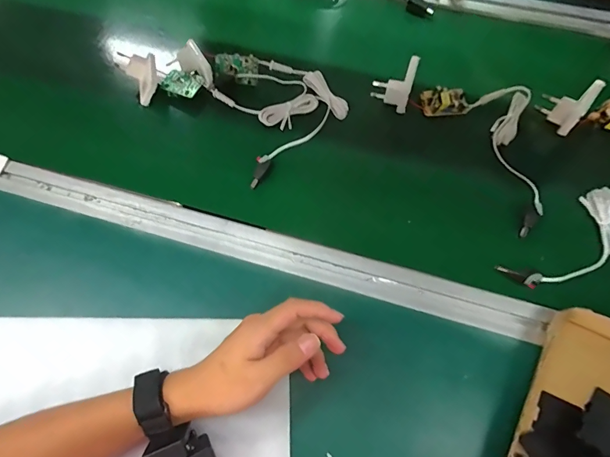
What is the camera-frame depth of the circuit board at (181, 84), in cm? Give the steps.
Opposite edges: (161, 80), (202, 87)
Actual span parallel to the image plane ~ 5.3 cm
Span in pixels = sqrt((202 - 161)**2 + (87 - 80)**2) = 42 px
Focal length ~ 370 px
Distance = focal length * actual span / span in pixels = 370 * 5.3 / 42 = 46.7 cm
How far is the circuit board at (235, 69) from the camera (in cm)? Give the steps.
Opposite edges: (213, 68), (258, 68)
Actual span parallel to the image plane ~ 5.7 cm
Span in pixels = 258 - 213 = 45 px
Distance = focal length * actual span / span in pixels = 370 * 5.7 / 45 = 46.9 cm
